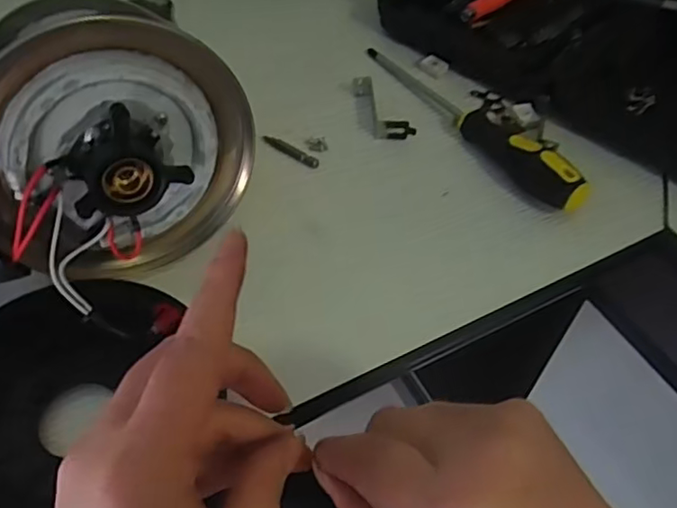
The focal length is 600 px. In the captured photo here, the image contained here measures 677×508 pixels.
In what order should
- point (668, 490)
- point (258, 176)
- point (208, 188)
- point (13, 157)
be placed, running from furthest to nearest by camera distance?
point (668, 490) > point (258, 176) > point (208, 188) > point (13, 157)

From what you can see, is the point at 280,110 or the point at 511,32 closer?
the point at 280,110

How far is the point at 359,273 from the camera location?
0.372m

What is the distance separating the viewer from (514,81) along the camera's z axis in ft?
1.553

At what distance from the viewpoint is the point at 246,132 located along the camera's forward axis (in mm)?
336

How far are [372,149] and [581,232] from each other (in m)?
0.154

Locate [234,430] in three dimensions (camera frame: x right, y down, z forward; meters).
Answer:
(-0.037, 0.063, 0.213)

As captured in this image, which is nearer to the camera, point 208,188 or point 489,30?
point 208,188

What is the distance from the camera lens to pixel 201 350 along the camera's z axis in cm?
17.2

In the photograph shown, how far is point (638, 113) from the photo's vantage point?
45.4cm

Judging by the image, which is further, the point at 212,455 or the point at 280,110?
the point at 280,110

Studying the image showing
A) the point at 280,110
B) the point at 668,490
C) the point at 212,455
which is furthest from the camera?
the point at 668,490

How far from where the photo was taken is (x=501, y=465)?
0.172m

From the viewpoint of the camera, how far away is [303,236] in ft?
1.266

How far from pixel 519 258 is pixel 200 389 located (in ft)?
0.855

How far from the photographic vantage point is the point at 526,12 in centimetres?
52.6

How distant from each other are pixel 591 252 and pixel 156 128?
0.270 m

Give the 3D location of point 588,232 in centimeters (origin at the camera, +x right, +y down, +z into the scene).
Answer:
(16.1, -1.4, 38.6)

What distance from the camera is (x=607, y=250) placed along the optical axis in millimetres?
379

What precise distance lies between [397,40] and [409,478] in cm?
41.7

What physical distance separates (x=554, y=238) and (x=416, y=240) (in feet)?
0.288

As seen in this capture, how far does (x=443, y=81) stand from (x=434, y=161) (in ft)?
0.310

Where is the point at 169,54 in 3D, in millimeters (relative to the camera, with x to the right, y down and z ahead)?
(-84, -99, 298)
